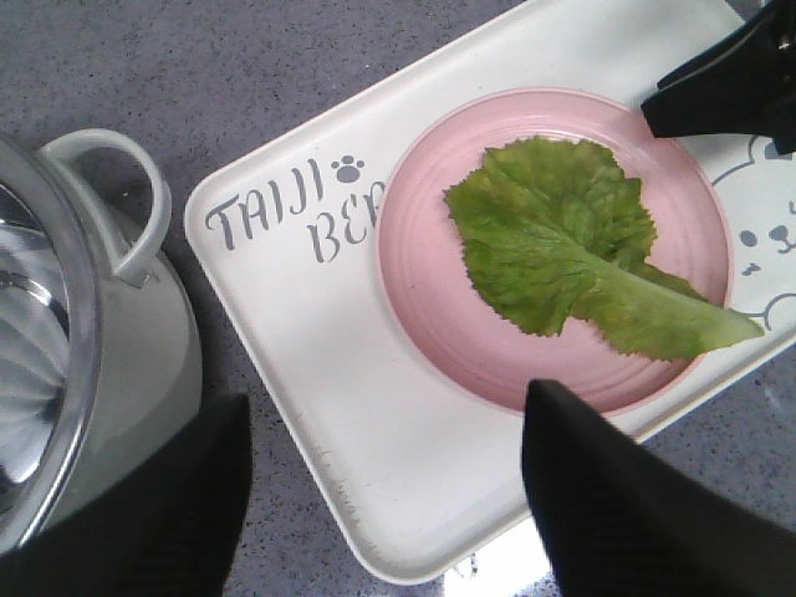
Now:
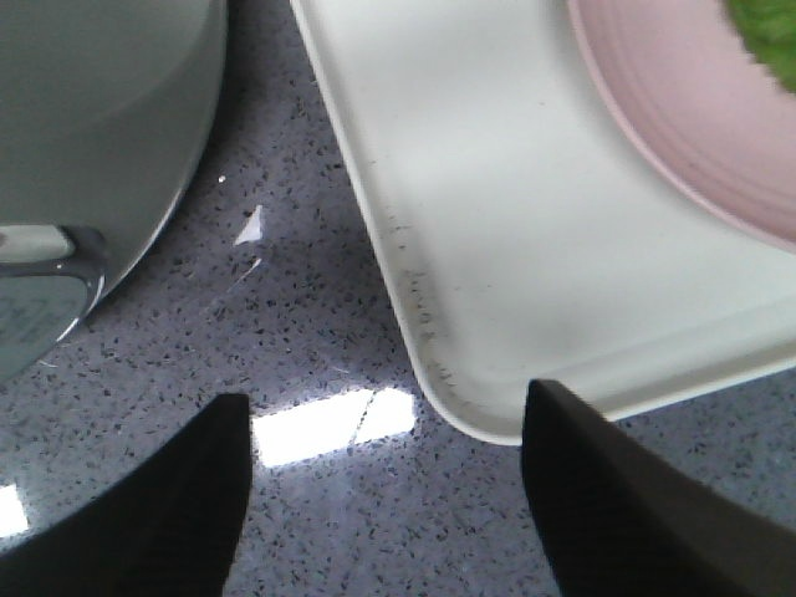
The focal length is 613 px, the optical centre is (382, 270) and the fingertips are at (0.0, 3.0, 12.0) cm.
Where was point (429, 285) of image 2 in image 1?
[350, 486]
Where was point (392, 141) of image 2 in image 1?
[310, 398]
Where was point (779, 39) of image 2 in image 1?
[512, 303]
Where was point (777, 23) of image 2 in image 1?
[509, 295]
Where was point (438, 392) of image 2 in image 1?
[368, 558]
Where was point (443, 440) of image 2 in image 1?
[380, 594]
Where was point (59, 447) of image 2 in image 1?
out of view
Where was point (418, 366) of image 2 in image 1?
[352, 543]
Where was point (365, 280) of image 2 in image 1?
[308, 493]
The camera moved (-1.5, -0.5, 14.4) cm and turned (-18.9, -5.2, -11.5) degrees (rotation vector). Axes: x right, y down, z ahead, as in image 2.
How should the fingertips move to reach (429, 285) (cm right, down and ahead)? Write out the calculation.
Match in image 1: (350, 486)
Lens distortion: small
With the camera's turn undone = (350, 486) rotated by (18.9, 5.2, 11.5) degrees = (386, 272)
Disparity in x = 386 - 429 = -43 px
Pixels from centre = 386 - 382 = 4 px
Depth = (focal length × move right - pixels from centre × move ahead) / disparity = (613 × (-1.5) - 4 × 14.4) / (-43) = (-919.5 - 57.6) / (-43) = -977.1 / (-43) = 22.7 cm
Right of the camera = (x - centre x) × depth / focal length = (429 - 382) × 22.7 / 613 = 1.7 cm
Down from the camera = (y - centre y) × depth / focal length = (285 - 270) × 22.7 / 613 = 0.6 cm
From the fingertips = (right, down, depth) - fingertips = (1.7, 0.6, 22.7) - (0.0, 3.0, 12.0) = (1.7, -2.4, 10.7) cm
Is that point where the fingertips would close? no
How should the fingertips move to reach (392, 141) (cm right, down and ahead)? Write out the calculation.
Match in image 1: (310, 398)
Lens distortion: small
With the camera's turn undone = (310, 398) rotated by (18.9, 5.2, 11.5) degrees = (363, 184)
Disparity in y = 184 - 141 = 43 px
Pixels from centre = 184 - 270 = -86 px
Depth = (focal length × move down - pixels from centre × move ahead) / disparity = (613 × (-0.5) - (-86) × 14.4) / 43 = (-306.5 - (-1238.4)) / 43 = 931.9 / 43 = 21.7 cm
Right of the camera = (x - centre x) × depth / focal length = (392 - 382) × 21.7 / 613 = 0.4 cm
Down from the camera = (y - centre y) × depth / focal length = (141 - 270) × 21.7 / 613 = -4.6 cm
From the fingertips = (right, down, depth) - fingertips = (0.4, -4.6, 21.7) - (0.0, 3.0, 12.0) = (0.4, -7.6, 9.7) cm
Is that point where the fingertips would close? no
